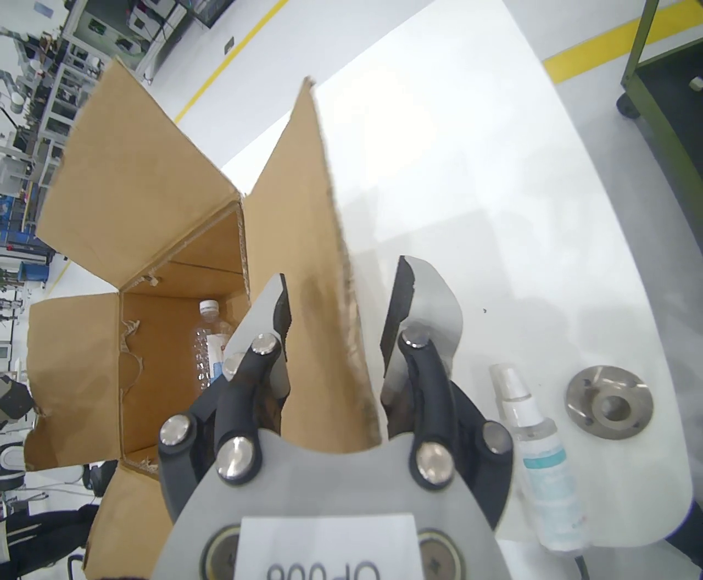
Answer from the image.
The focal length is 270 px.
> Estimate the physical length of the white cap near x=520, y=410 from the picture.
5.4cm
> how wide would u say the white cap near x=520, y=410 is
2.3cm
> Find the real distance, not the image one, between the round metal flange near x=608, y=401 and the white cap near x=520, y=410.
6.2cm
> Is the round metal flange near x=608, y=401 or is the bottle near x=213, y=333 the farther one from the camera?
the bottle
